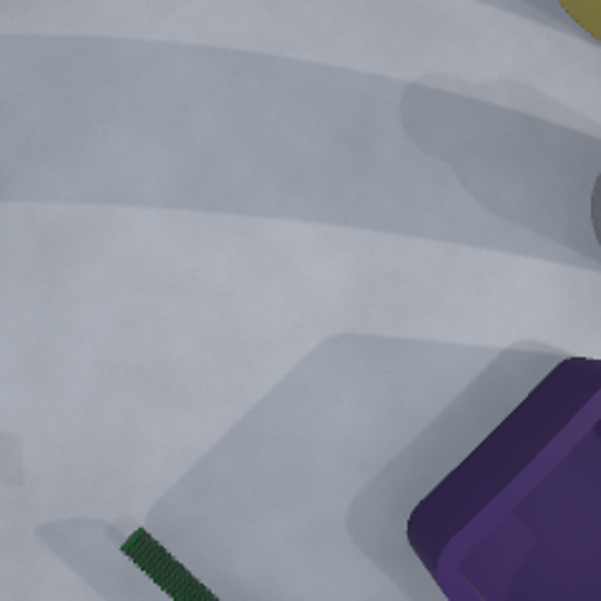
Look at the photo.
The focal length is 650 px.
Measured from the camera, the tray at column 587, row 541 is 22.2 centimetres away.
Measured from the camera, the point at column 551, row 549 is 22.1 centimetres away.
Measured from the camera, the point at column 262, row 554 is 21.5 centimetres away.
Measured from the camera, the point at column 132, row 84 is 21.5 centimetres away.
